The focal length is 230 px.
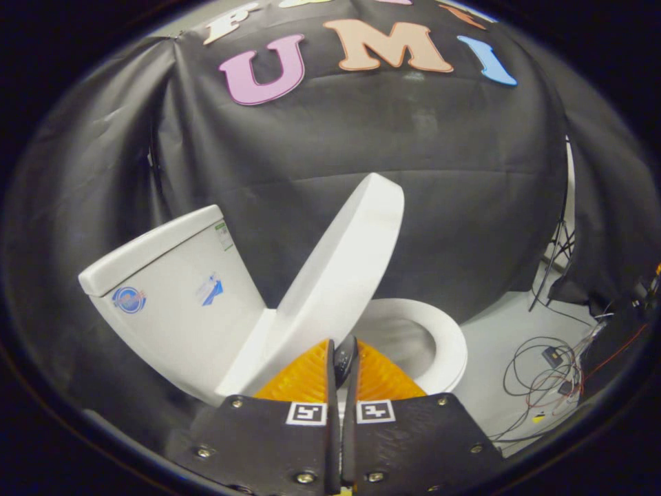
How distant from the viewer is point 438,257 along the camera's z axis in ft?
2.146

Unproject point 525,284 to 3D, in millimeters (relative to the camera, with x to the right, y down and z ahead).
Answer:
(928, 187, 769)

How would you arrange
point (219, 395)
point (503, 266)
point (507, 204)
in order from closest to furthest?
1. point (219, 395)
2. point (507, 204)
3. point (503, 266)

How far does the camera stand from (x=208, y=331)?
1.133 feet

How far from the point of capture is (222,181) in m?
0.690

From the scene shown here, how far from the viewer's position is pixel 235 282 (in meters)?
0.467

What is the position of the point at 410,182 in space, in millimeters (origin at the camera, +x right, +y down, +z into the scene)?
(221, -215, 584)

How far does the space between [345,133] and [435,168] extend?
0.276 metres

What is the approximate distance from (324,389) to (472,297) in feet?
2.682

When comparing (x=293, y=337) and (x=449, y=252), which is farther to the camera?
(x=449, y=252)

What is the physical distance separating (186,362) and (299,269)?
1.761 feet

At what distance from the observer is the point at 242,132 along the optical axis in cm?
60.8

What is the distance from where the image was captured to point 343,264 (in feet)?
0.447

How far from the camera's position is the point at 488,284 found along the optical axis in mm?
661

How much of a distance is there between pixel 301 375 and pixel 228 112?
33.30 inches

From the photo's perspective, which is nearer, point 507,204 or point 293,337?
point 293,337

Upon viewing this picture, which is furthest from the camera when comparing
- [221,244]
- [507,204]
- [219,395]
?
[507,204]

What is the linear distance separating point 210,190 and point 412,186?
26.14 inches

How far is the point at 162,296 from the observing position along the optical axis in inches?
10.86

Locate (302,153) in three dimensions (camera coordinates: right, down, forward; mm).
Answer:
(-85, -321, 611)

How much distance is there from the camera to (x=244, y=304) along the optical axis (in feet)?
1.556

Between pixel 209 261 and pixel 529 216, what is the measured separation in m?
0.935

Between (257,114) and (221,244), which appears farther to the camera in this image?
(257,114)
